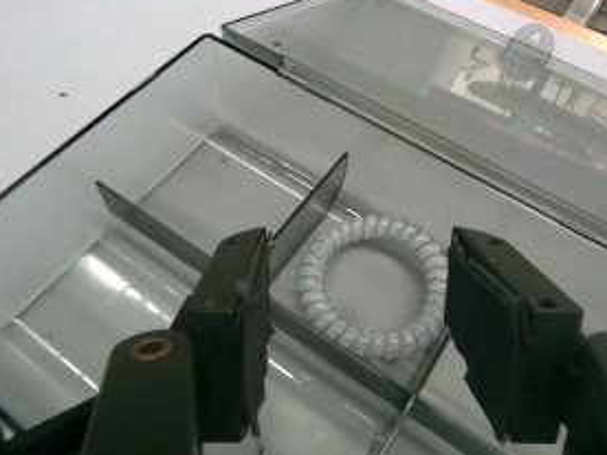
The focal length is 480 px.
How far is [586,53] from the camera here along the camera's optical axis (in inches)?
9.37

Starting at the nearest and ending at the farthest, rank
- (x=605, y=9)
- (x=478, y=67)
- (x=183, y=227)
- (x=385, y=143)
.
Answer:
1. (x=183, y=227)
2. (x=385, y=143)
3. (x=478, y=67)
4. (x=605, y=9)

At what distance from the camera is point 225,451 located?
0.455ft

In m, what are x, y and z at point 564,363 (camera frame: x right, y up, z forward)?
(0.039, -0.020, 0.069)

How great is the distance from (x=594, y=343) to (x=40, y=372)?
15.2 cm

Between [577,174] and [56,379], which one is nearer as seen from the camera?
[56,379]

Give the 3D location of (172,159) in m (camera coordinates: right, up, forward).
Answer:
(-0.050, 0.026, 0.187)

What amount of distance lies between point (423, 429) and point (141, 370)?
10.6cm

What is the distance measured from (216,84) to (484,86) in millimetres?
123

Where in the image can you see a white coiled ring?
(374, 286)

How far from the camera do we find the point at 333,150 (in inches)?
7.78

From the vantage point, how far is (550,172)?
195mm

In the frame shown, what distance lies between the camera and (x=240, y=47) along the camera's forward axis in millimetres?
167

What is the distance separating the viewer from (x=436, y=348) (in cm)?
14.5

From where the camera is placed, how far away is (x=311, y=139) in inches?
7.89

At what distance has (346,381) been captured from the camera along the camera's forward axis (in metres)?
0.148

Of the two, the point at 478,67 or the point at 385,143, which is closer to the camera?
the point at 385,143

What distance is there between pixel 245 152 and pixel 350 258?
0.062 metres
